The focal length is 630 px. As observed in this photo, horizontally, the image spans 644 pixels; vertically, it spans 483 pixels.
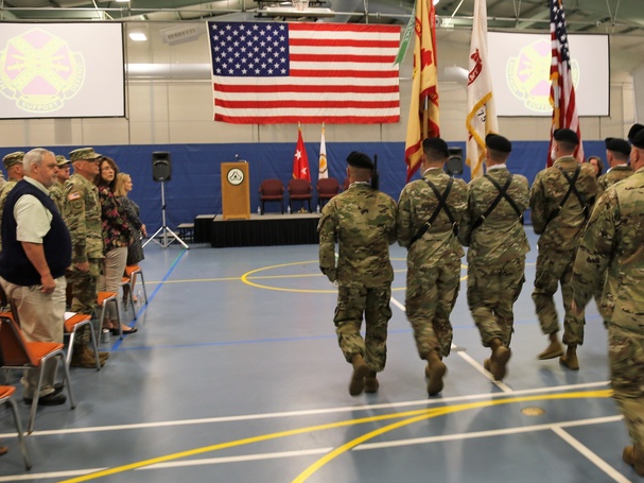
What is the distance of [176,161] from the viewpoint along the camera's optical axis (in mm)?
16913

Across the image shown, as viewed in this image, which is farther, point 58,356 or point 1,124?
point 1,124

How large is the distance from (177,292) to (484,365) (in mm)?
5361

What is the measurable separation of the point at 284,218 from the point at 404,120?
831 centimetres

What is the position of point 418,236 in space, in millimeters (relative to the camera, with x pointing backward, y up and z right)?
(-4529, 39, 705)

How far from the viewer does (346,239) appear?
4.54m

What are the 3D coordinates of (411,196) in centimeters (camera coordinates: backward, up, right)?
(-450, 32, 65)

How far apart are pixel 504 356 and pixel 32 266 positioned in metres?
3.33

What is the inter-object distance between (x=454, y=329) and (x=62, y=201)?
3.89 metres

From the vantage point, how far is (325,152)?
1710 centimetres

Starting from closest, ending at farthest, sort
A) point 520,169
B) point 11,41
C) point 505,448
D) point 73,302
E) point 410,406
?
1. point 505,448
2. point 410,406
3. point 73,302
4. point 11,41
5. point 520,169

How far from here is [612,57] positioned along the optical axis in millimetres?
20059

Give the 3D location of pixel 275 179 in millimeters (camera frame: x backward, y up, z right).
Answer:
(-16822, 1621, -1181)

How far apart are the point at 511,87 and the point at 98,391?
11837 mm

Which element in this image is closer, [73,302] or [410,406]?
[410,406]

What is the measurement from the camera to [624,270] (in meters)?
2.96

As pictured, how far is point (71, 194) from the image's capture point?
18.9 ft

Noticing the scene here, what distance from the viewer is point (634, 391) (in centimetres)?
289

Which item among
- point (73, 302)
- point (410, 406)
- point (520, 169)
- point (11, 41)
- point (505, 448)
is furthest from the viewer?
point (520, 169)

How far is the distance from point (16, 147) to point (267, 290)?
432 inches

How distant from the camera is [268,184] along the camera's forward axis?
16.7m

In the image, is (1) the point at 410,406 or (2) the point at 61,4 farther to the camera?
(2) the point at 61,4

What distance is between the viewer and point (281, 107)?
14.1 meters
